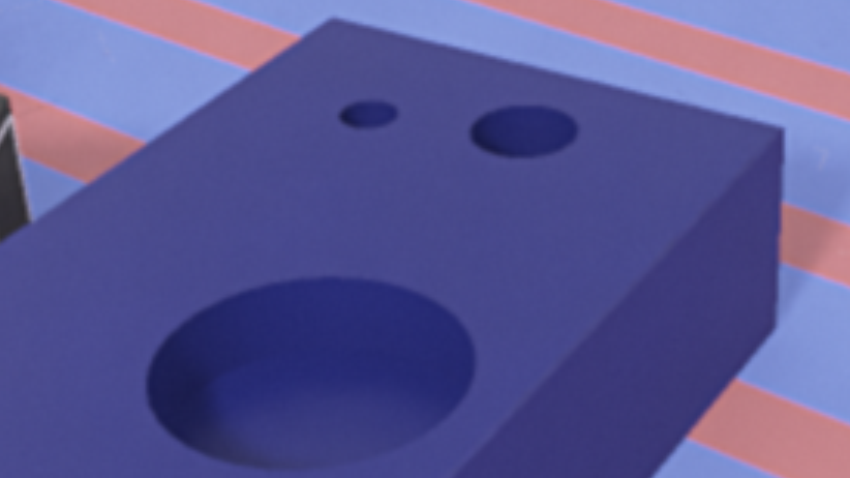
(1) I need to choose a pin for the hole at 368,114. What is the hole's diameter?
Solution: 0.9 centimeters
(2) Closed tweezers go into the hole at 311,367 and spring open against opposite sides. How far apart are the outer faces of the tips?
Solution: 4.0 centimeters
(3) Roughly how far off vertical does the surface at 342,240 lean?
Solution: 90 degrees
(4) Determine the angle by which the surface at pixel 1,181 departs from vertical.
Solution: 1 degree
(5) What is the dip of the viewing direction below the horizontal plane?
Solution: 32 degrees
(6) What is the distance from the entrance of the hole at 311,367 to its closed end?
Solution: 1.1 centimeters
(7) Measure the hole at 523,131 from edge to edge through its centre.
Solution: 1.6 centimeters
